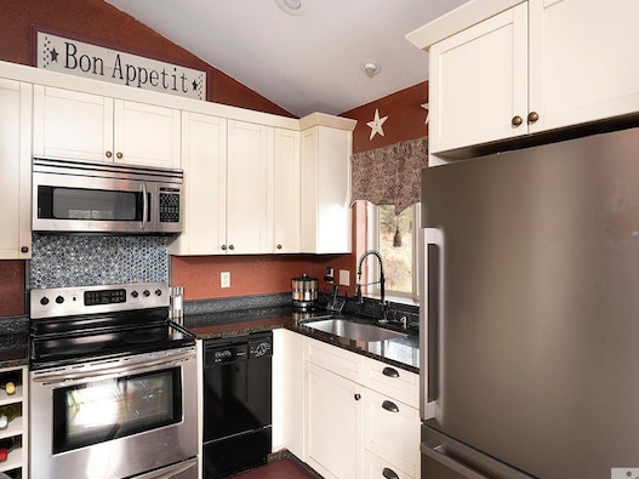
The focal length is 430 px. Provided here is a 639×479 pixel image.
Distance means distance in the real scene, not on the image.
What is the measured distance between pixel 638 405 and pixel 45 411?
2.30 metres

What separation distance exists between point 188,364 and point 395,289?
1.43m

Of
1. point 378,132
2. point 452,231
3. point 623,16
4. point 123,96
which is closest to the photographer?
point 623,16

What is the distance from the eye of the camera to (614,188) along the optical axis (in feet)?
3.65

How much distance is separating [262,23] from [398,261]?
1.72m

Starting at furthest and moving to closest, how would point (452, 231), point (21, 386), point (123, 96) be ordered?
point (123, 96) → point (21, 386) → point (452, 231)

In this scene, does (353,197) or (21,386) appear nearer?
(21,386)

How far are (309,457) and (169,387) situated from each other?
3.12 ft

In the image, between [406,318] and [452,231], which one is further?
[406,318]

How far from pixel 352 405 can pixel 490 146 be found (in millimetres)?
1460

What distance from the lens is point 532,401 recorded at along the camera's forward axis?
50.2 inches

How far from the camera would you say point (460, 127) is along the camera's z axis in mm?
1653

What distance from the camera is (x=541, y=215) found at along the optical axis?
1.26 m

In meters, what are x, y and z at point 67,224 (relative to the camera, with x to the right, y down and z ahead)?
(-1.34, -0.08, 2.30)

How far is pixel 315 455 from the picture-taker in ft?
8.41

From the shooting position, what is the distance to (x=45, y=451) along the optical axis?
2.01 m

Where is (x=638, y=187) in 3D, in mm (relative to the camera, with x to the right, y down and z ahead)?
(800, -131, 1070)

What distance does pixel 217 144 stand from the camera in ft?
9.37

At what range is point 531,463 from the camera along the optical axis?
127 centimetres

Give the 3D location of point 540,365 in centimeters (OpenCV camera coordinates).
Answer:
(65, 37, 126)

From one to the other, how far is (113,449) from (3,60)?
7.39 ft

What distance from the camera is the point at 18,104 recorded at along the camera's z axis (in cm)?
226

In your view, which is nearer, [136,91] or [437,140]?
[437,140]
